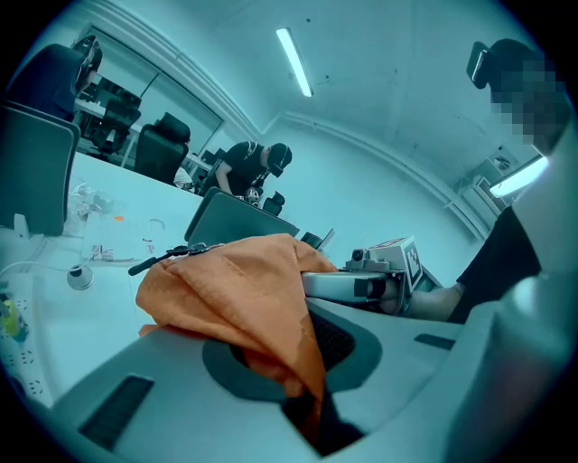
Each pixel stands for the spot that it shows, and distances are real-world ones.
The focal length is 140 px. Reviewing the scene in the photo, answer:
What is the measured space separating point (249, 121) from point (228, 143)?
0.794m

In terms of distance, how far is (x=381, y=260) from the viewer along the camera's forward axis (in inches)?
6.33

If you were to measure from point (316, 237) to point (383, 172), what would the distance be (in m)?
1.775

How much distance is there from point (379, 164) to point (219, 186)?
2.575 meters

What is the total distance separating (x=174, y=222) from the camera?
0.495 meters

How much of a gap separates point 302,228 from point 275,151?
1655mm

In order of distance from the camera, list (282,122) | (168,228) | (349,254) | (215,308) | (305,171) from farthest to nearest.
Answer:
(282,122)
(305,171)
(349,254)
(168,228)
(215,308)

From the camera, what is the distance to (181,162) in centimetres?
102.5

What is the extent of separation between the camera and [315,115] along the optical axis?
8.289 feet

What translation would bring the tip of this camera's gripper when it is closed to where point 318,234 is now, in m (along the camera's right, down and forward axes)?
(0.515, -0.004, 2.211)

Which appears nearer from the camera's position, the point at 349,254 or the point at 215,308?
the point at 215,308

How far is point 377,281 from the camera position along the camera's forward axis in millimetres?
129

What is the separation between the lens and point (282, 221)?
784 mm

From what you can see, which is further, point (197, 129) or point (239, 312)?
point (197, 129)

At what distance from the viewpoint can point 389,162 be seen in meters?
1.862

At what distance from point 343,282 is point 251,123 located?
132.98 inches

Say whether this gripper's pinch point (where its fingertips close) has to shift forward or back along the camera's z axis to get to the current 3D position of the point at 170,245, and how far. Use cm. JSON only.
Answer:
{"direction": "forward", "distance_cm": 27.3}

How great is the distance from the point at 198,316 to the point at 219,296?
19 millimetres

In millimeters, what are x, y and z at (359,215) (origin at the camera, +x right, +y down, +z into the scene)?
(1193, -269, 2106)

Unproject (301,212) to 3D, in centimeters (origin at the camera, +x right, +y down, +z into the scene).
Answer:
(23.9, -34.6, 247.0)

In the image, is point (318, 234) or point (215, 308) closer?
point (215, 308)

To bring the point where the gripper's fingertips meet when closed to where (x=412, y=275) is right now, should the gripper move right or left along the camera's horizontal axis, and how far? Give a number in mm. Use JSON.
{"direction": "right", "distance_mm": 153}

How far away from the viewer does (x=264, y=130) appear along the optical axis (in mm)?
2811

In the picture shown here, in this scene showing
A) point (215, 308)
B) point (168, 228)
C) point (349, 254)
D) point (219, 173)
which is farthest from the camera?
point (349, 254)

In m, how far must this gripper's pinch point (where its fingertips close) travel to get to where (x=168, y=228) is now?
0.584

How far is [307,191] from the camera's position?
246.5 cm

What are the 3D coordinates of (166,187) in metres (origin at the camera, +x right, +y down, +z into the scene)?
(-0.742, -0.271, 0.649)
